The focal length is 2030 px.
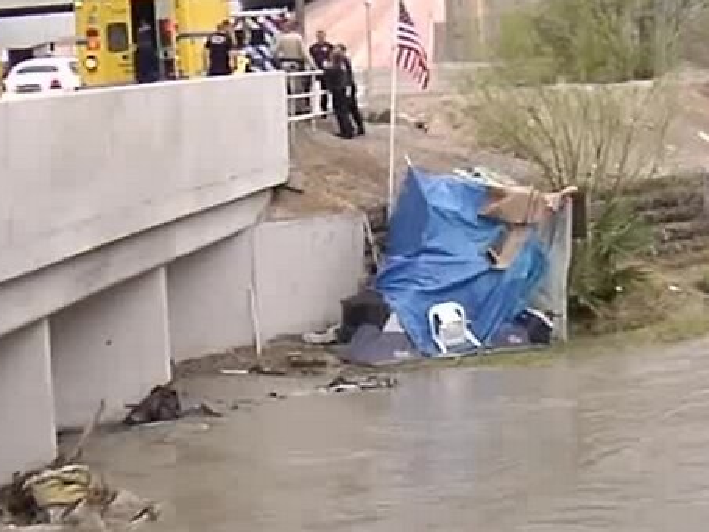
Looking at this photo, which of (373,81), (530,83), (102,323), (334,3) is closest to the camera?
(102,323)

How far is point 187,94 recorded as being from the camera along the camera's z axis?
20.7 metres

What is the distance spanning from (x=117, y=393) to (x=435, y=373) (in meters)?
4.13

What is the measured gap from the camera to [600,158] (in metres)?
28.8

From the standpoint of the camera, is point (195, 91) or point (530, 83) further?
point (530, 83)

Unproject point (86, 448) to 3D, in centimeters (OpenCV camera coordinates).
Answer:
(-250, 170, 1909)

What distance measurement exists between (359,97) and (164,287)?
52.0 ft

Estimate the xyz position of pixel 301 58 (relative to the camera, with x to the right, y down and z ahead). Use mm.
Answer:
(-828, -3249, 31887)

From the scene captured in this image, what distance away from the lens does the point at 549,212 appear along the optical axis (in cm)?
2518

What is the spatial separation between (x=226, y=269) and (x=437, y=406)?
3.94 m

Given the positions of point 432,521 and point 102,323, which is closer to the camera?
point 432,521

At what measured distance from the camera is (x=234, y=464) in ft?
60.0

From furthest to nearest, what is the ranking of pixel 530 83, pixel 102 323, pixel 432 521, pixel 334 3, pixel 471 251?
pixel 334 3, pixel 530 83, pixel 471 251, pixel 102 323, pixel 432 521

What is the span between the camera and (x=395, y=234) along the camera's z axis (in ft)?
84.0

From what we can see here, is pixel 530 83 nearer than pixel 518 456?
No

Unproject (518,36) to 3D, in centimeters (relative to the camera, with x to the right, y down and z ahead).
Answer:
(337, -472, 4178)

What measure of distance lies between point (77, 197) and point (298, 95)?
13723mm

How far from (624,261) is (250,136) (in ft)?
19.4

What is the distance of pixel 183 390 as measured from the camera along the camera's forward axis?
22.0 meters

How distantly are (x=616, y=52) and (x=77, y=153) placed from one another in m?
29.7

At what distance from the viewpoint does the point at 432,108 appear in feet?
117

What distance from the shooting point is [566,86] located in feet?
97.7

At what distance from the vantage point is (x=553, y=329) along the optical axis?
82.2ft
